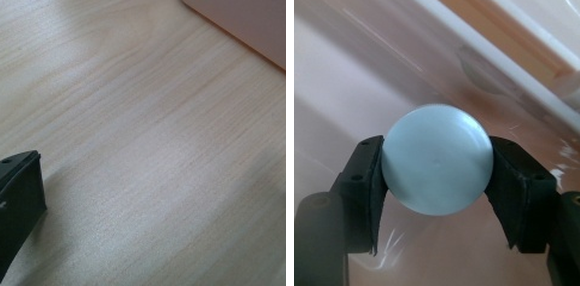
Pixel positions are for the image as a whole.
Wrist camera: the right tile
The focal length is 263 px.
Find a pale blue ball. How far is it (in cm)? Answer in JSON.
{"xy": [434, 160], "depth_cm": 8.9}
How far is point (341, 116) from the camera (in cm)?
18.9
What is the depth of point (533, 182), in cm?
7.0
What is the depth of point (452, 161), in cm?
8.9
